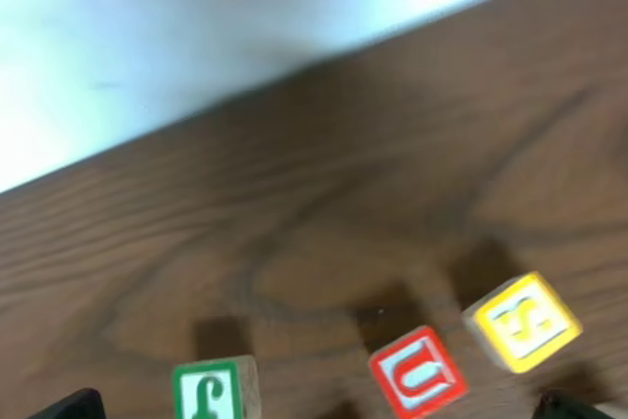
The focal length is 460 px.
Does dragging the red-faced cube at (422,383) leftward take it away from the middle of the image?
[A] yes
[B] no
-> B
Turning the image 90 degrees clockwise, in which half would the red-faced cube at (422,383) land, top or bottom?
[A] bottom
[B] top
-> A
